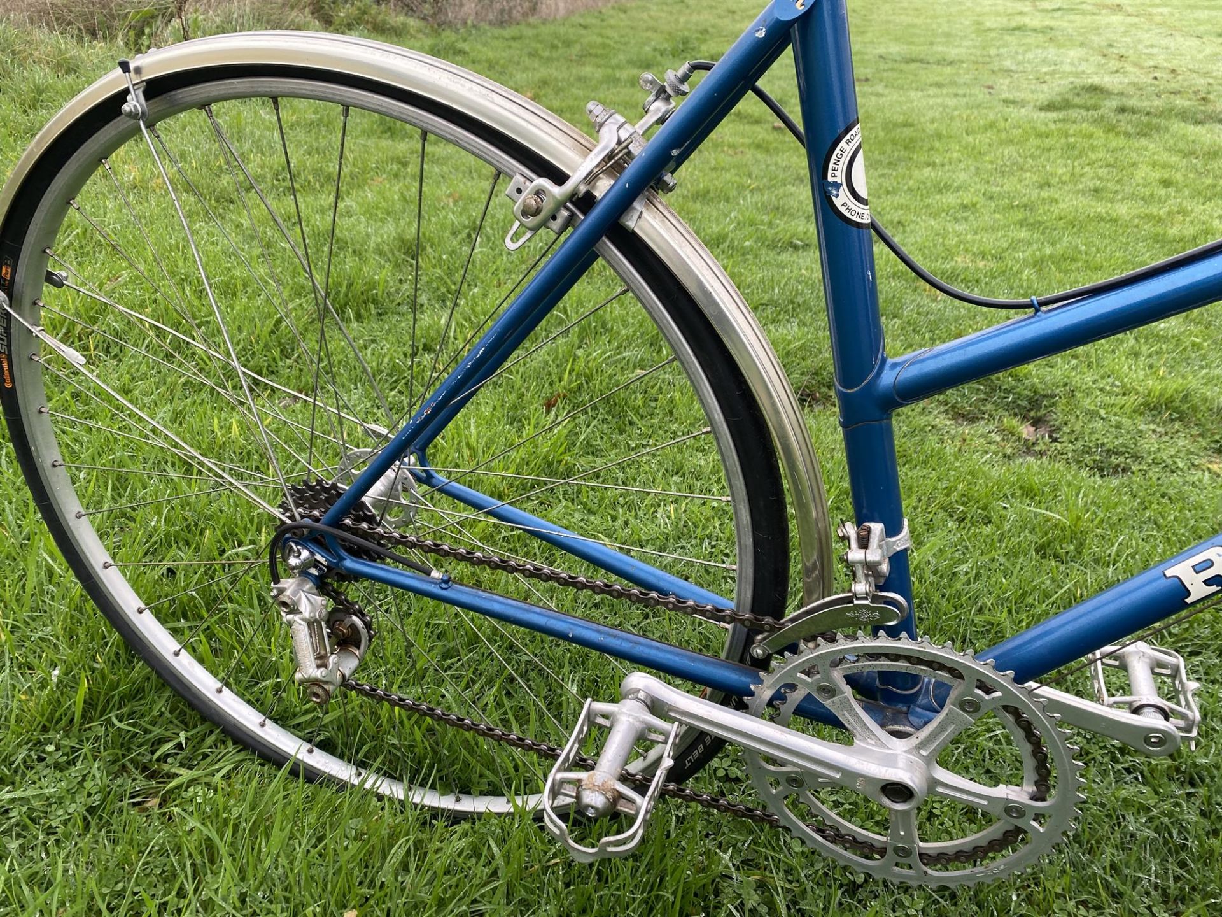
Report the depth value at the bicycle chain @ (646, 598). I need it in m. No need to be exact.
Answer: 0.69 m
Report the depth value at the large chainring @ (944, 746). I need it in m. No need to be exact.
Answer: 0.64 m
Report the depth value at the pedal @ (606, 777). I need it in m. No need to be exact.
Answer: 0.65 m
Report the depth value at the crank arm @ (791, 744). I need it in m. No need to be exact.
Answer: 0.65 m
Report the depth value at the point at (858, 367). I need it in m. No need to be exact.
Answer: 0.60 m
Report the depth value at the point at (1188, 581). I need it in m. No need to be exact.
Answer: 0.60 m
